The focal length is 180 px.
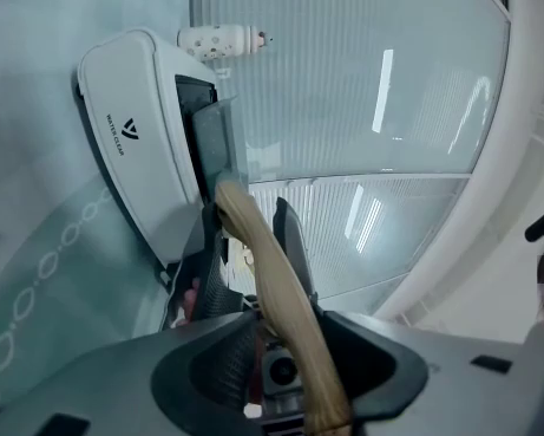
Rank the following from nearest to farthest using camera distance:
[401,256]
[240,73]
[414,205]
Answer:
[240,73]
[414,205]
[401,256]

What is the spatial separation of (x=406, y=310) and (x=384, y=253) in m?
2.57

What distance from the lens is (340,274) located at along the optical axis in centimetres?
119.8

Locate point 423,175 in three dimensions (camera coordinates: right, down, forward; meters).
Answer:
(0.791, -0.235, 0.742)

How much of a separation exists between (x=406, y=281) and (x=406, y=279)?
8.2cm

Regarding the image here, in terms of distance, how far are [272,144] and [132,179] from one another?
533 millimetres

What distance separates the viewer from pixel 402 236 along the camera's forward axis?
1067 millimetres

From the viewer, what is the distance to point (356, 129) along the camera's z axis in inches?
23.03

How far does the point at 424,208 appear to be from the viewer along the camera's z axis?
36.30 inches

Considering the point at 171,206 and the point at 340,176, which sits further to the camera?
the point at 340,176

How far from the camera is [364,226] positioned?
2.994 feet

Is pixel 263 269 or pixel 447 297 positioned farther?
pixel 447 297

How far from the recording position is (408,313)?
243.1 centimetres

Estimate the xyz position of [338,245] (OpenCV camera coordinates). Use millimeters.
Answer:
(379, 157, 972)

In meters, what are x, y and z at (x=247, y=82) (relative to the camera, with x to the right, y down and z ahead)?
(-0.082, -0.405, 0.464)

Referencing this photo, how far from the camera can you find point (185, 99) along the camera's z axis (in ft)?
0.45

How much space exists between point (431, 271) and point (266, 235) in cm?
249.1

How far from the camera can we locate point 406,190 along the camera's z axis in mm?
804

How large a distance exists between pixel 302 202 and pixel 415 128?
0.61m

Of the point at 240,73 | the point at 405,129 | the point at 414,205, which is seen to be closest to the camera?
the point at 240,73

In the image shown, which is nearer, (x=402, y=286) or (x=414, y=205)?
(x=414, y=205)

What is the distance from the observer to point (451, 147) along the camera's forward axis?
0.66m

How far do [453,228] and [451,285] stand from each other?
135.9 cm
